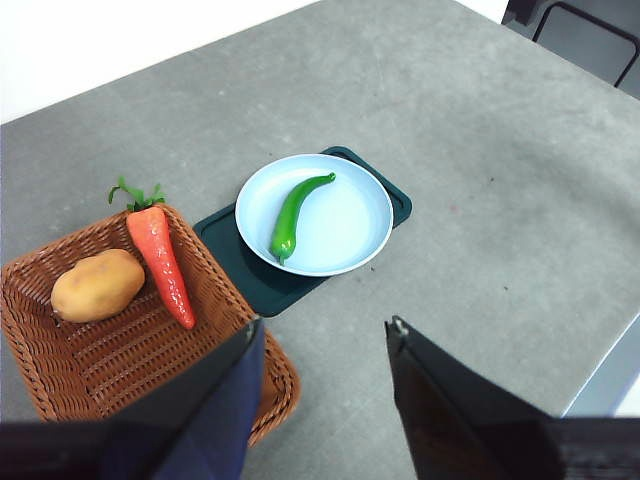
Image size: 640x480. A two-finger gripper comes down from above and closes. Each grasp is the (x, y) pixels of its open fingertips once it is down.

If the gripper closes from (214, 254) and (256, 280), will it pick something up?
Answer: No

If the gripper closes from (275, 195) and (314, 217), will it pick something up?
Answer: Yes

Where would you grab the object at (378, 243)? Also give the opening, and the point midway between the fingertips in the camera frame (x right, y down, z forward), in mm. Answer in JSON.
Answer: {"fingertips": [[271, 214], [307, 217]], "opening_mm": 47, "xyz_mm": [-50, -33, 596]}

